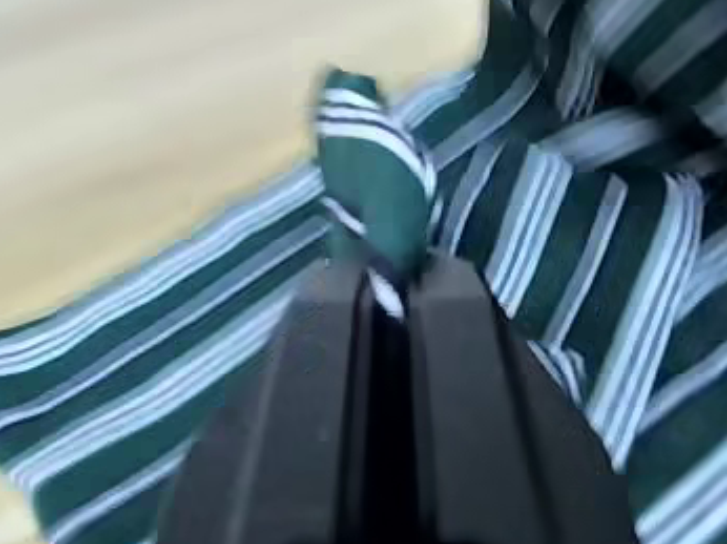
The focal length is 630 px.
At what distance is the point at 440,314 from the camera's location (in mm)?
71

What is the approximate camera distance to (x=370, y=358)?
0.068 meters

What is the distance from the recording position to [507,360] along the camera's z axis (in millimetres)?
68

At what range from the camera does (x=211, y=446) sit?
64mm

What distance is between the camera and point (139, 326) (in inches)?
6.48

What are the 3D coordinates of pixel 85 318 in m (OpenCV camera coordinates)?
(-0.075, 0.012, 0.169)

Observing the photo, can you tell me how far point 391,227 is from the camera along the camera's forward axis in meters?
0.087

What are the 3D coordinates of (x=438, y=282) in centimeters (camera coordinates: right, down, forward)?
(0.9, 0.1, 7.7)

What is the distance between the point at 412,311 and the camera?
72mm

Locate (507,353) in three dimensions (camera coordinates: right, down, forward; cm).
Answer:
(1.5, 0.9, 6.8)

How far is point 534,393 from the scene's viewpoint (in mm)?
66

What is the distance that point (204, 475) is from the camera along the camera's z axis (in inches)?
2.46
